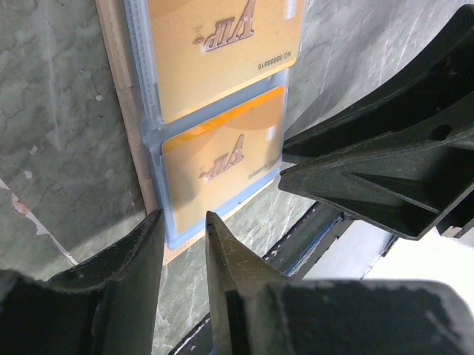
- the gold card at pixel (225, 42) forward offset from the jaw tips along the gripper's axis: 39 mm
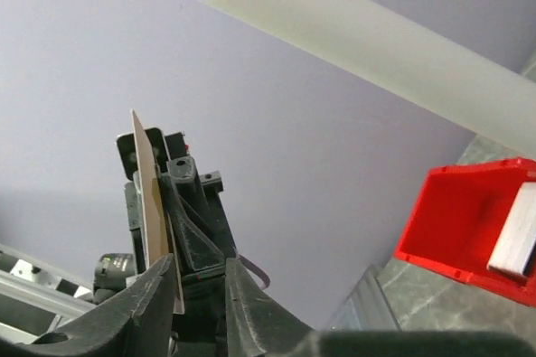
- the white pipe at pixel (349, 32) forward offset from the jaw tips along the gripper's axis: 65 mm
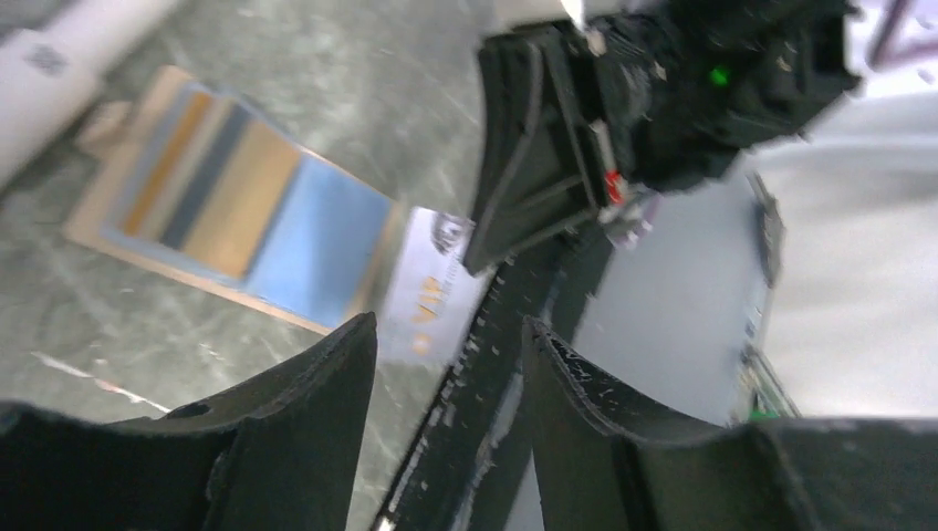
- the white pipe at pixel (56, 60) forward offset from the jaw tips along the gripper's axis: 114 mm
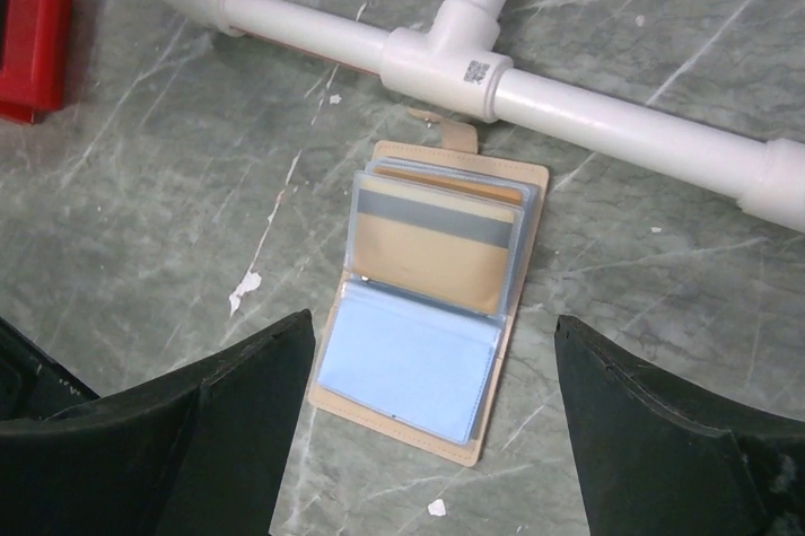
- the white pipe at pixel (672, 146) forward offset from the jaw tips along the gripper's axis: 97 mm
